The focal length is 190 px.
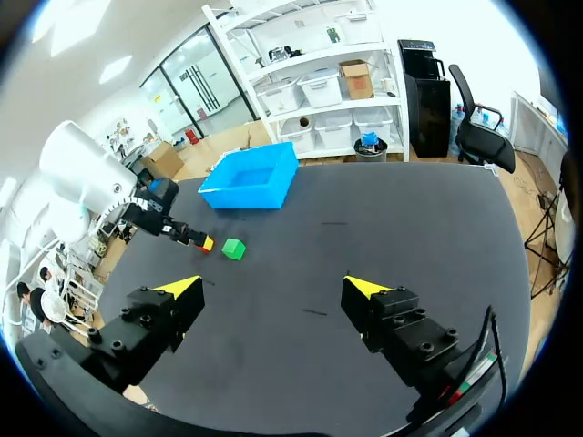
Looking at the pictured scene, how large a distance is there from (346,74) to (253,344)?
139.8cm

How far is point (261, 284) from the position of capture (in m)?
0.310

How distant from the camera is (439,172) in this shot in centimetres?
30.6

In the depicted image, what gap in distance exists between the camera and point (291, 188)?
44.9 cm

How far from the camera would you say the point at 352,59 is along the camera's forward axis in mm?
1145

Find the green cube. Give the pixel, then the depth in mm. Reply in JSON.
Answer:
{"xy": [234, 248], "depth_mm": 351}

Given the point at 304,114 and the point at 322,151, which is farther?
the point at 322,151

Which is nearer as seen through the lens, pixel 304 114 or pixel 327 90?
pixel 327 90

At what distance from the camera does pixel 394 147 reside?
4.136ft

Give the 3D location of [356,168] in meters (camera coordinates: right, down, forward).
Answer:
(0.174, -0.101, 0.413)

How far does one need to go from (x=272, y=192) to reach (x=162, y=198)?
21.5 cm

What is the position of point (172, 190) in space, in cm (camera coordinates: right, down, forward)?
(-20.6, -4.2, 32.5)

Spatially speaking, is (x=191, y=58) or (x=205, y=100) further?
(x=205, y=100)

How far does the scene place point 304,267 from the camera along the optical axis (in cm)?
30.4

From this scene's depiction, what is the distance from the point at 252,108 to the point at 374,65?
104.53 inches

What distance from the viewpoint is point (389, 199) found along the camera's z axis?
1.058 feet

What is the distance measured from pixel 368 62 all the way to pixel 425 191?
5.079ft

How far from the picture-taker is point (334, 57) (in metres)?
1.188
